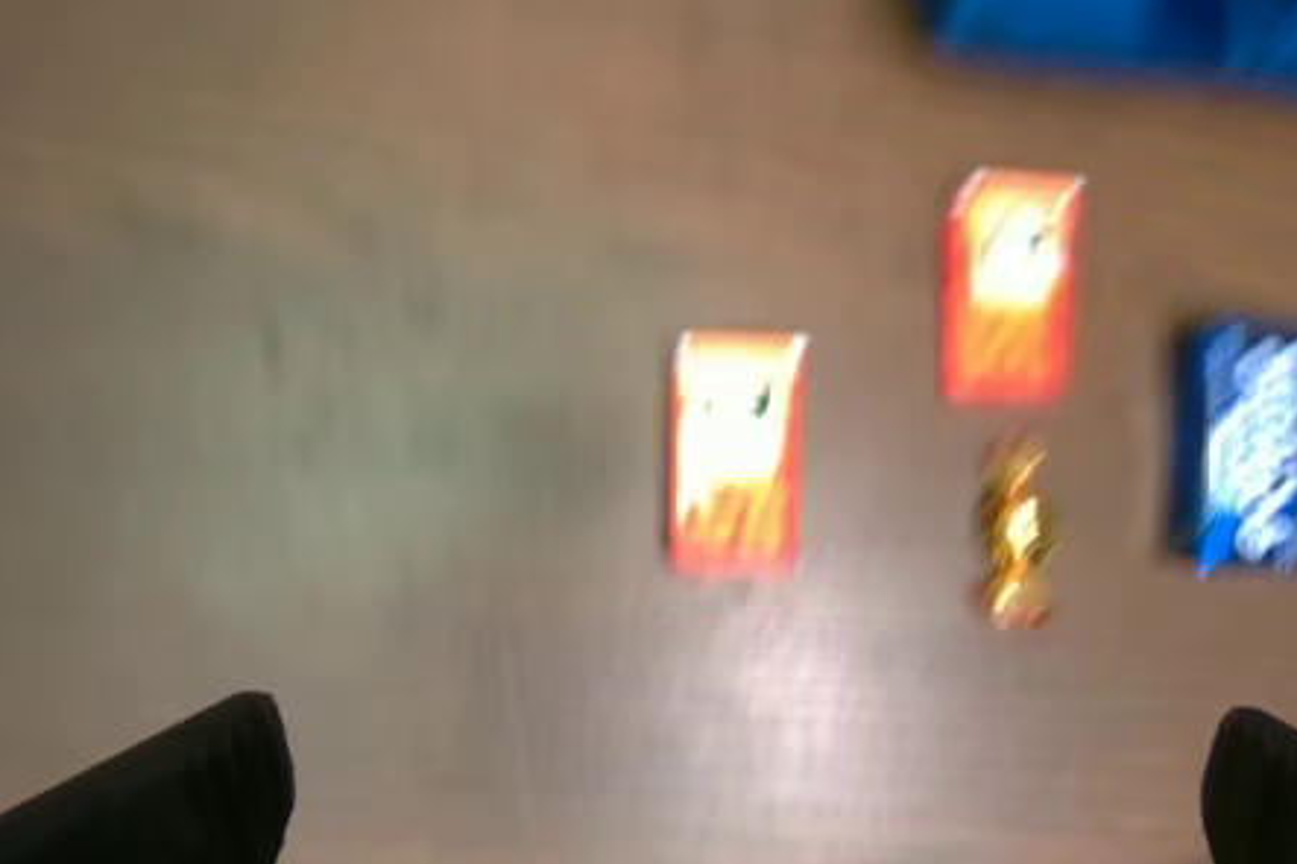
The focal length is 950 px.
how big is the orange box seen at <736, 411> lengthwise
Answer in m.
0.073 m
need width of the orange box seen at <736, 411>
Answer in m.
0.040 m
